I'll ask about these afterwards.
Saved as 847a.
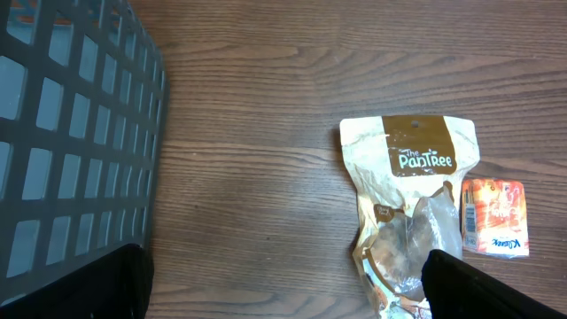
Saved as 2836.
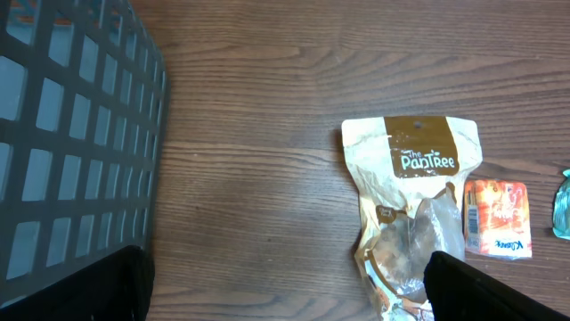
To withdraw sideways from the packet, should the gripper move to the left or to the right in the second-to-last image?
left
